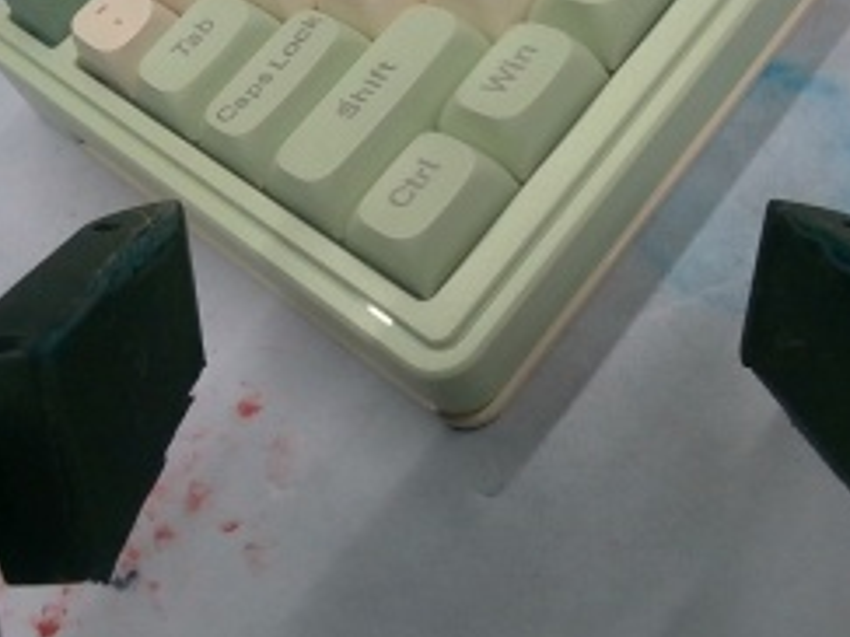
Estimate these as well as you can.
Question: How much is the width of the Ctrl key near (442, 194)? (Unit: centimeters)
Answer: Approximately 2.2 cm.

